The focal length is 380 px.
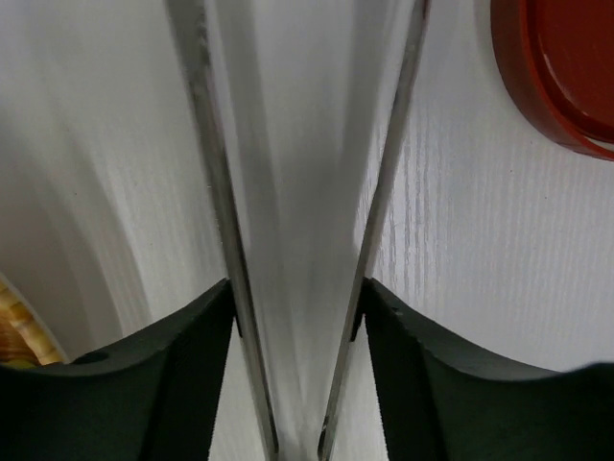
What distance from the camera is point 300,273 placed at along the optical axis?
15.4 centimetres

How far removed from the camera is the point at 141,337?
0.087 metres

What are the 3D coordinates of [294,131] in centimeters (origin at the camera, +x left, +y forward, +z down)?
(0.5, 13.8, -3.8)

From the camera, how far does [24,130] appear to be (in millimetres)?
134

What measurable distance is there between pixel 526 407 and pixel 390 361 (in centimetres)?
6.2

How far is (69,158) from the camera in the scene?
0.138m

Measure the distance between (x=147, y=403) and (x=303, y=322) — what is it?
9.9cm

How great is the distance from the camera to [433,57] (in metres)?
0.132

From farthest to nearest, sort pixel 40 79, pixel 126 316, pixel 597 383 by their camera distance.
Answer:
pixel 126 316 → pixel 40 79 → pixel 597 383

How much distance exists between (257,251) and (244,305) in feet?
0.083

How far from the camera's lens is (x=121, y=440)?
61mm

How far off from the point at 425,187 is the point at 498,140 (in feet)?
0.106

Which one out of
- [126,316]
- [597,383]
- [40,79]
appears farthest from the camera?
[126,316]

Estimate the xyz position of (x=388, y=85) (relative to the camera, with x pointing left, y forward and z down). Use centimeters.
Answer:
(-2.9, 13.5, -5.3)

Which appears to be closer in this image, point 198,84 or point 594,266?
point 198,84

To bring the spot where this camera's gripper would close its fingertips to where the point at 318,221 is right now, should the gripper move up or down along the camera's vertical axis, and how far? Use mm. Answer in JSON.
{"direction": "up", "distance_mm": 25}

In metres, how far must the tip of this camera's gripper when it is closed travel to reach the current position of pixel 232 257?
0.028

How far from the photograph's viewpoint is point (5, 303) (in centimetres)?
11.5

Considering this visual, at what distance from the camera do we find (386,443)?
11.1 cm

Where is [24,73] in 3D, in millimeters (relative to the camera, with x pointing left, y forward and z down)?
(98, 129, -56)

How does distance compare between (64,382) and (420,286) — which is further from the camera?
(420,286)

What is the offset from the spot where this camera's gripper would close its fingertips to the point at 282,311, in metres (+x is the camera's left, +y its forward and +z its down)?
(0.007, 0.010, 0.013)

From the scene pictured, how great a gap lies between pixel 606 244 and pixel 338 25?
14.1 cm

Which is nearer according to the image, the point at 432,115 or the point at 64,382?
the point at 64,382

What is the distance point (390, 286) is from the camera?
15.8 centimetres

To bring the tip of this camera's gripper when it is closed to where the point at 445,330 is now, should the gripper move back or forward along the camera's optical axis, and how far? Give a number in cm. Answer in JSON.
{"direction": "back", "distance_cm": 5.3}
